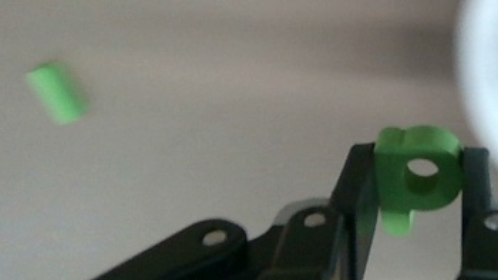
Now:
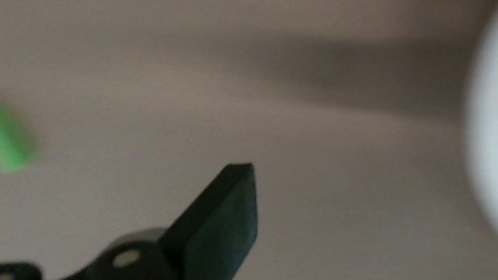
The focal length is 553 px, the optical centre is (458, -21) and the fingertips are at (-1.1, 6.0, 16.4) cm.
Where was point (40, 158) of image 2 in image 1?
[94, 111]
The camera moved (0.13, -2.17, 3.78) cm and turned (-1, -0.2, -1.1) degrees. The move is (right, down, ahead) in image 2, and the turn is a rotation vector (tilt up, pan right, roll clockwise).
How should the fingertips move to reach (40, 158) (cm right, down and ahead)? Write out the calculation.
Match in image 1: (94, 111)
Lens distortion: small
Corrected for the turn = (94, 111) rotated by (1, 0.2, 1.1) degrees = (96, 94)
Parallax in y = 94 - 158 = -64 px
Pixels from centre = 94 - (-21) = 115 px
Depth = (focal length * move down - pixels from centre * move ahead) / parallax = (553 * (-2.17) - 115 * 3.78) / (-64) = (-1200.01 - 434.7) / (-64) = -1634.71 / (-64) = 25.5 cm
Right of the camera: about -19.5 cm
Down from the camera: about 8.4 cm
From the fingertips = (right, down, depth) - fingertips = (-19.5, 8.4, 25.5) - (-1.1, 6.0, 16.4) = (-18.4, 2.4, 9.1) cm
Between the fingers? no
